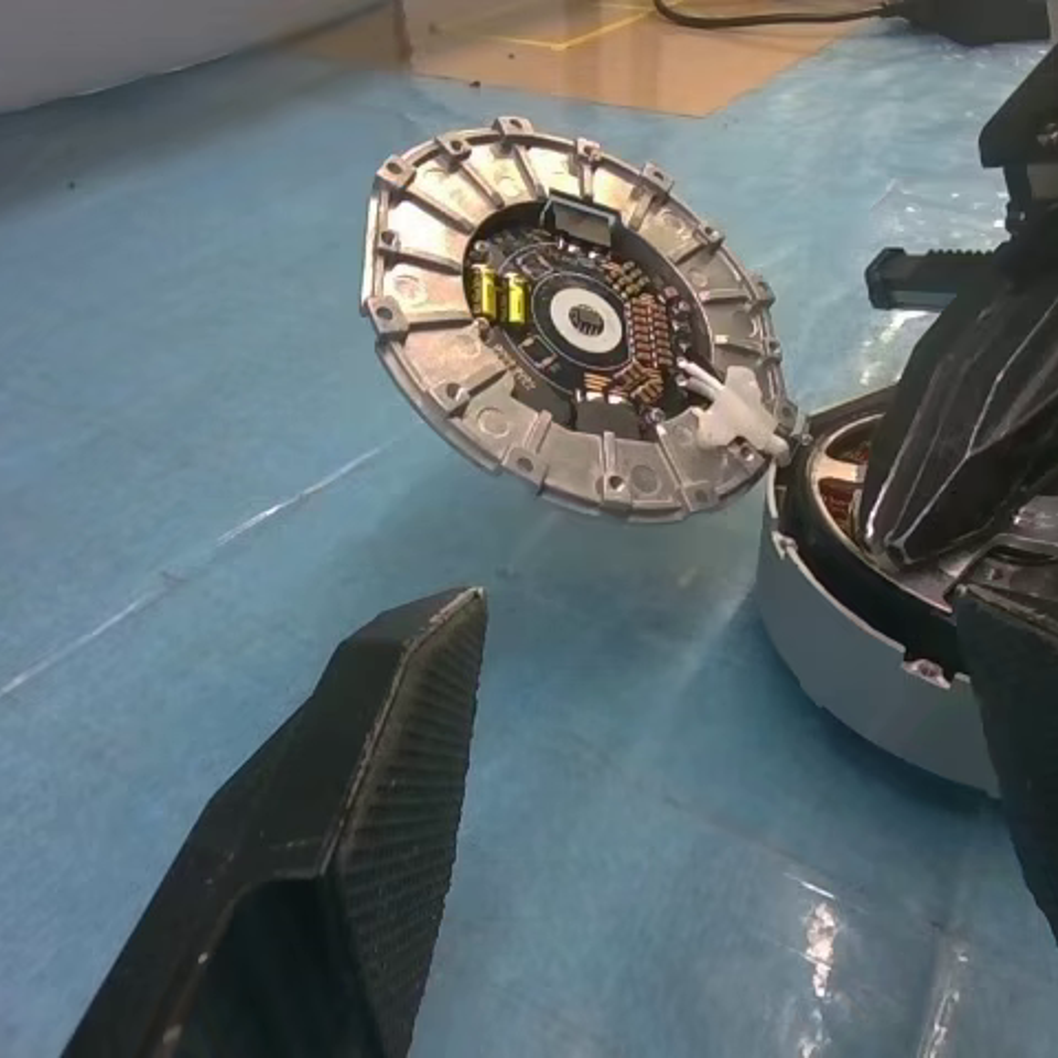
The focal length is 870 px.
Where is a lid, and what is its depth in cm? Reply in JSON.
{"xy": [569, 325], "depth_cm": 17.1}
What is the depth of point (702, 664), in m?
0.186
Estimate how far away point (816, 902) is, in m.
0.147
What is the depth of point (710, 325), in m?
0.184
